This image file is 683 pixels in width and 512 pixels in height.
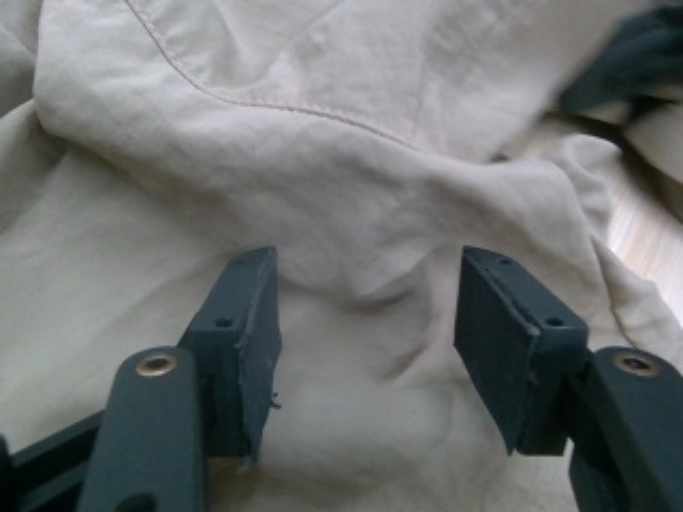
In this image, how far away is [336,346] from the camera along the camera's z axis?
0.343 feet

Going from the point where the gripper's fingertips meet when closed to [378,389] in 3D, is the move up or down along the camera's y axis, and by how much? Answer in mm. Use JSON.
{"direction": "down", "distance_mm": 21}

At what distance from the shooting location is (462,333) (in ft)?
0.321

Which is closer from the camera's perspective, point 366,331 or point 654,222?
point 366,331

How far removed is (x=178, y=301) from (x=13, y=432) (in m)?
0.037

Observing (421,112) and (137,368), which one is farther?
(421,112)

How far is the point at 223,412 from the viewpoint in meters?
0.071

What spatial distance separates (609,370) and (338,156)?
2.81 inches

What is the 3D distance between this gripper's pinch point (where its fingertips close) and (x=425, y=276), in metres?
0.016

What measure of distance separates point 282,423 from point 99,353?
0.126 feet

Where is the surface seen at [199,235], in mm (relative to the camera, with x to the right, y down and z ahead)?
(-32, -5, 104)

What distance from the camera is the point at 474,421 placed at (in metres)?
0.099

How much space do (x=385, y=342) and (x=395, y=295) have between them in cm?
1.1

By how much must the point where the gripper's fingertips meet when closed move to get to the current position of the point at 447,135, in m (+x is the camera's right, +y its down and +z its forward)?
(0.034, -0.053, 0.061)

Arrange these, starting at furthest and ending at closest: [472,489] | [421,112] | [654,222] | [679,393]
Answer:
[654,222]
[421,112]
[472,489]
[679,393]

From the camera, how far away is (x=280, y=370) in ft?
0.324

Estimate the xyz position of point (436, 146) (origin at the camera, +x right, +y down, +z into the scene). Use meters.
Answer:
(0.034, -0.040, 0.169)

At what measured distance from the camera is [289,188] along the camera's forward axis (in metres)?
0.107

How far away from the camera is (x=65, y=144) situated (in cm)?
10.9

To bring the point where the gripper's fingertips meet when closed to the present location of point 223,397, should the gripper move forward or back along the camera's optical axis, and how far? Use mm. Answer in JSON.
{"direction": "back", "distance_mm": 43}

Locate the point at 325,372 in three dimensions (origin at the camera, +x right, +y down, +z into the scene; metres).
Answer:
(-0.004, 0.025, 0.101)

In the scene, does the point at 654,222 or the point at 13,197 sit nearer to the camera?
the point at 13,197

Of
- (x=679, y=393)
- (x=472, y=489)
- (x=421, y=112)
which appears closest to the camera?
(x=679, y=393)

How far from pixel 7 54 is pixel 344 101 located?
89 mm

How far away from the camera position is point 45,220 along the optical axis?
97mm

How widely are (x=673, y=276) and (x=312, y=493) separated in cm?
16.6

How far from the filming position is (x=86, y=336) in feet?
0.292
